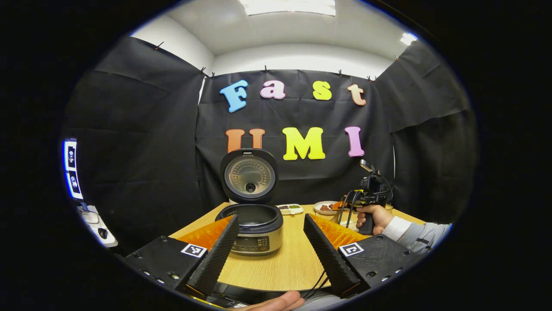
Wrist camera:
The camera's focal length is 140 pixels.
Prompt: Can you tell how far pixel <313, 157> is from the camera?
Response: approx. 40.9in

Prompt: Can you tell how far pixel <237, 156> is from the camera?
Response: approx. 19.1in

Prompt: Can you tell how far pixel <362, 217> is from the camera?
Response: approx. 13.5in

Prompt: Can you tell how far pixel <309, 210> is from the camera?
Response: approx. 30.4in

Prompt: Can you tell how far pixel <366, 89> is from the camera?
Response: approx. 41.3in

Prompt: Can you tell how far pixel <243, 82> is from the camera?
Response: approx. 43.1in

